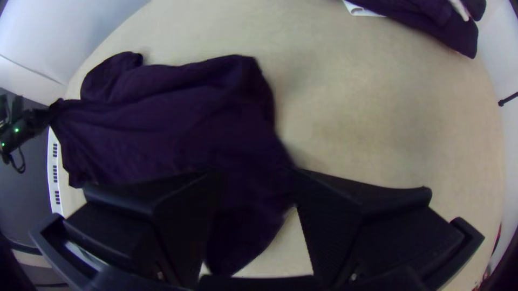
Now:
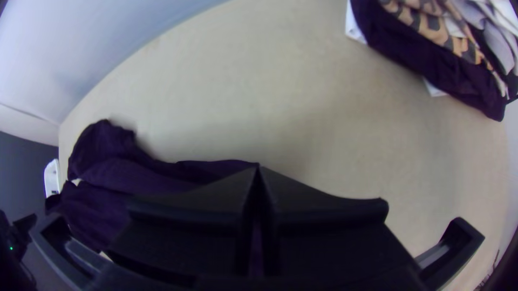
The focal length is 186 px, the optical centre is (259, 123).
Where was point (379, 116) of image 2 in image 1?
[282, 28]
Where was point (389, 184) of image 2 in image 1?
[284, 83]
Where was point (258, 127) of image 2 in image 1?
[188, 44]
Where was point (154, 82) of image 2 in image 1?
[140, 30]
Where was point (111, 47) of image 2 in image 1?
[120, 14]
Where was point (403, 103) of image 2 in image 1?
[312, 19]
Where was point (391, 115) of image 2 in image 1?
[295, 27]
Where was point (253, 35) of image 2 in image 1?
out of view
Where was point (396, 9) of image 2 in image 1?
out of view
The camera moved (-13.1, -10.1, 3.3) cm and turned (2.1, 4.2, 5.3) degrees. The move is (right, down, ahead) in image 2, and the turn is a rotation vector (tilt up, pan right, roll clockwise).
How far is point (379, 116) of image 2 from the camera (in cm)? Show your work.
In image 1: (282, 28)
Lens distortion: too large to triangulate
Depth ≈ 17.4 cm
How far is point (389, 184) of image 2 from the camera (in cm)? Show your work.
In image 1: (284, 83)
Lens distortion: too large to triangulate
Depth ≈ 15.5 cm
